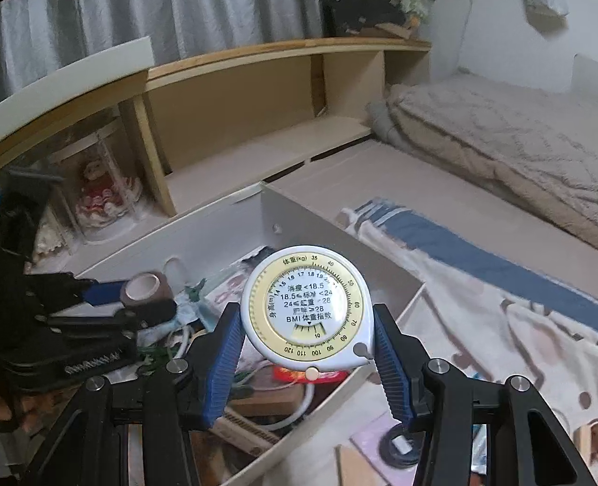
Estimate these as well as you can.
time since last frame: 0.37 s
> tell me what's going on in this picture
a black gripper is holding a round bmi dial up in front of a cluttered box, with a wooden shelf and bedding in the background.
> Say how far the spot at pixel (89,255) is from the patterned blanket @ (517,337). Give it in metres. Format: JSON
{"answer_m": 0.72}
> Give the 3D distance separating the spot at pixel (474,215) and the spot at pixel (245,199). Give it in metres. Format: JSON
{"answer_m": 0.45}
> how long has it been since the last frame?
it's been 0.37 s since the last frame.
> what depth is the patterned blanket @ (517,337) at
Give it in metres. Format: JSON
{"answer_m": 0.28}
> Give the range difference of the spot at pixel (140,35) relative to the spot at pixel (245,199). Give it in metres. Format: JSON
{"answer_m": 0.12}
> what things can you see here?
there's a round dial with numbers, black gripper fingers, a white box full of odds and ends, a wooden shelf, a clear jar, a curtain and some bedding.
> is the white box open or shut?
it's open at the top.
